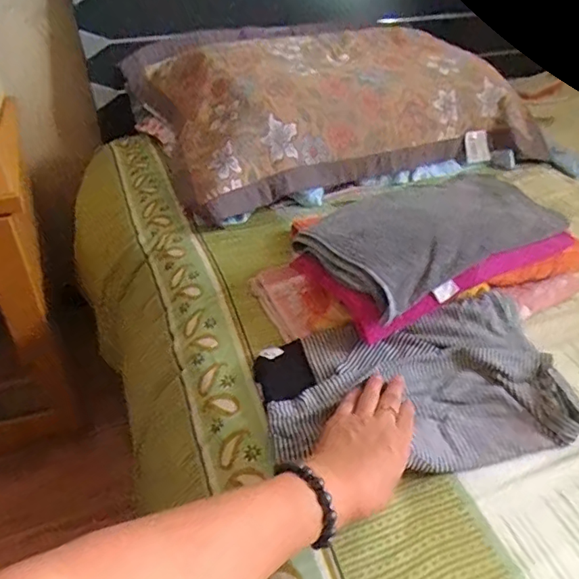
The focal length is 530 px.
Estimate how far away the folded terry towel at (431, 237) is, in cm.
66.7
